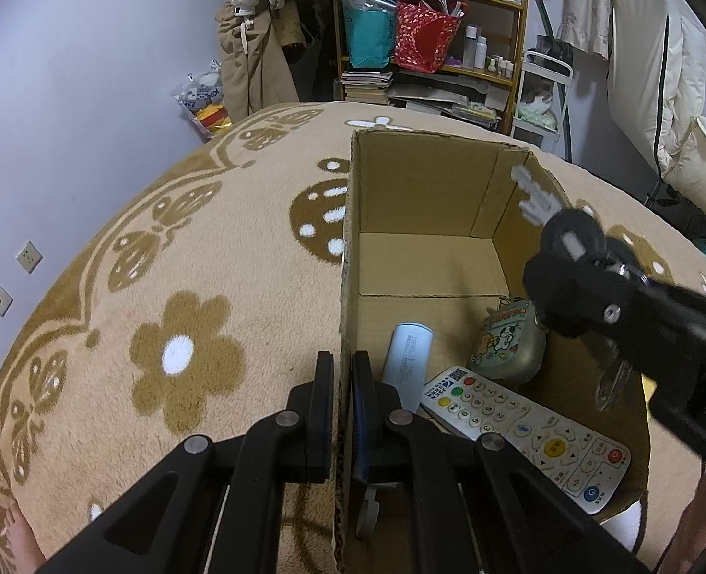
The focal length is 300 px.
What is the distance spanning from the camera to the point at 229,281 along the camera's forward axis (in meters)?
0.245

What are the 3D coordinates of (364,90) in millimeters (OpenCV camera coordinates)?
(50, -748, 955)

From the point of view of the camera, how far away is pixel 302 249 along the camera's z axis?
0.262 meters

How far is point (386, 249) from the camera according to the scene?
0.259 meters

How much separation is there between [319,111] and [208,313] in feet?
1.484

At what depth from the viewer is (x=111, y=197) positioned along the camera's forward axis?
79.1 centimetres

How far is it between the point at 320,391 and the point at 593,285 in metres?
0.090

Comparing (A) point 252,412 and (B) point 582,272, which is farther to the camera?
(A) point 252,412

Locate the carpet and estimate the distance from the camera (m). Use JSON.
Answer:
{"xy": [154, 269], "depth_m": 0.261}

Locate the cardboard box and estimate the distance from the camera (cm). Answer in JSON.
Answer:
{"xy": [423, 201], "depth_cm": 23.7}

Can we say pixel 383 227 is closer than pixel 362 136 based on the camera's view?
No

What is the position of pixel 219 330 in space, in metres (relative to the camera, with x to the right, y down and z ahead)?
(-0.105, 0.035, 0.216)

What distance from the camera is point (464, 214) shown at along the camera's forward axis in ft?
0.799

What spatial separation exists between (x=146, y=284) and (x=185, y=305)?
6.7 cm

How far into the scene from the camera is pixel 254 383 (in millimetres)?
191

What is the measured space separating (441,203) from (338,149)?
7.87 inches

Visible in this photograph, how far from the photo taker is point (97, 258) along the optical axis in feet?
0.931

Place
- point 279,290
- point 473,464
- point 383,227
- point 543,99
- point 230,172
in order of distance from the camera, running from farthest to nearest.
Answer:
point 543,99
point 230,172
point 383,227
point 279,290
point 473,464

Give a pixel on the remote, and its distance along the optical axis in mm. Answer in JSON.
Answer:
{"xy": [528, 432], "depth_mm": 120}

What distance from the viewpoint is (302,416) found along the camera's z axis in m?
0.084
